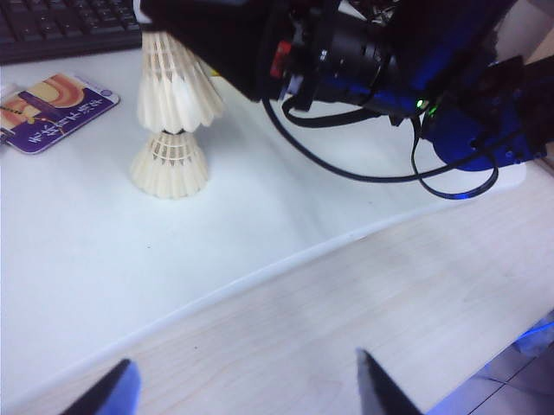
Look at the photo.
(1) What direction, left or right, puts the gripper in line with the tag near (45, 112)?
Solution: Left
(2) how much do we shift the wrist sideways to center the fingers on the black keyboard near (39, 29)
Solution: 24.5 cm to the left
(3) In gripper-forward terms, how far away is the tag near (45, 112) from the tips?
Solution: 29.3 cm
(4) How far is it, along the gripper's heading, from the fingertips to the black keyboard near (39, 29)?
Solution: 37.4 cm
